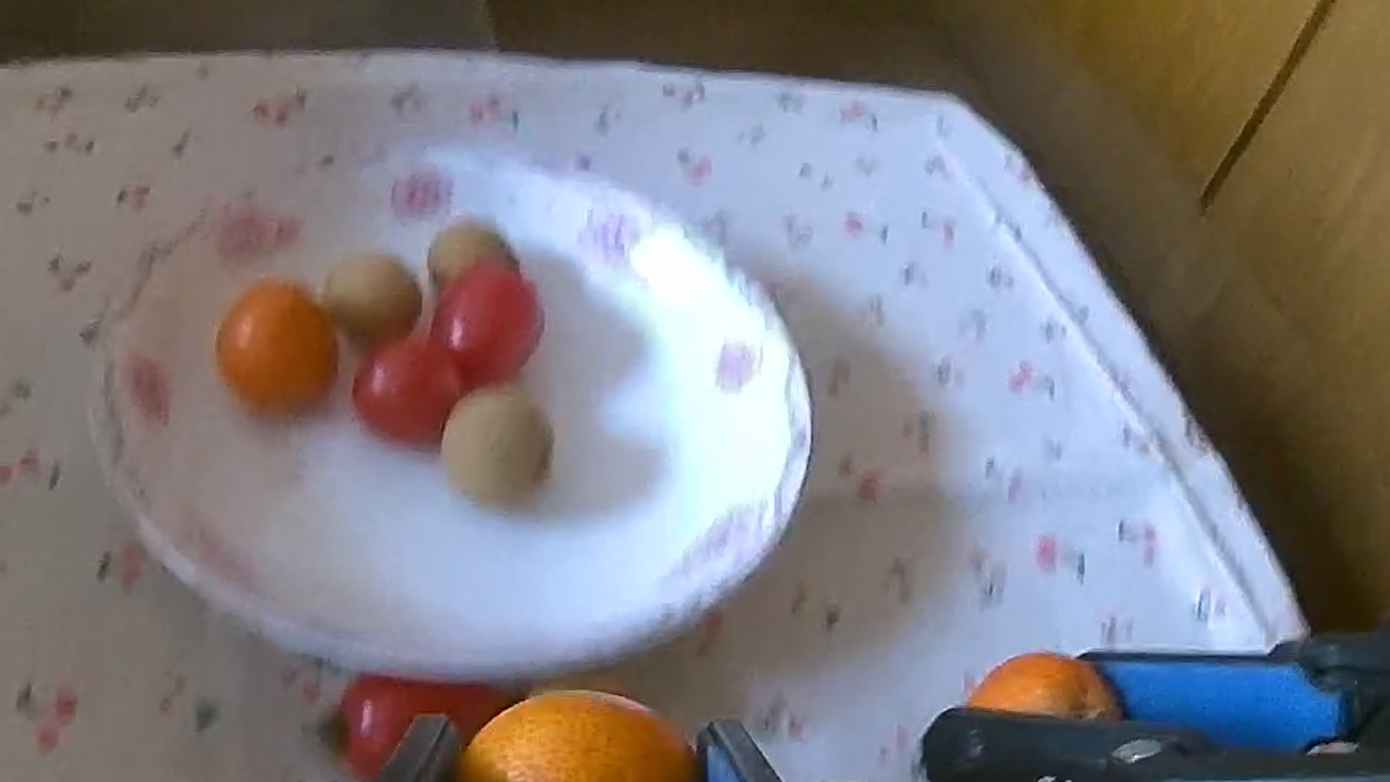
Question: The white flowered plate located at (335, 540) vs the red tomato located at (488, 317): which is smaller in real life?
Answer: the red tomato

Question: In the image, is the red tomato located at (488, 317) up or down from the white flowered plate located at (335, 540)?
Answer: up

